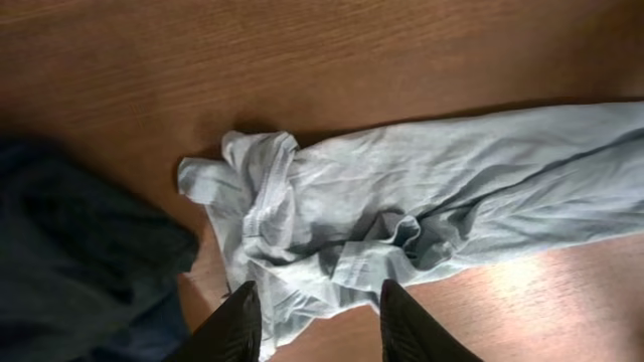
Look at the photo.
[request] Camera distance of pixel <281, 148>?
[reply] about 272 millimetres
[request] Does pixel <207, 192> fall at a range of less than 700 millimetres from the camera? (Y/N)
[reply] Y
[request] For this image, determine the depth of pixel <424, 209>.
[reply] about 328 millimetres
[request] Give the range difference of pixel <623, 247> relative to pixel <519, 34>.
[reply] about 51 millimetres
[request] Which one is closer up, pixel <129, 178> or pixel <505, 269>?
[reply] pixel <129, 178>
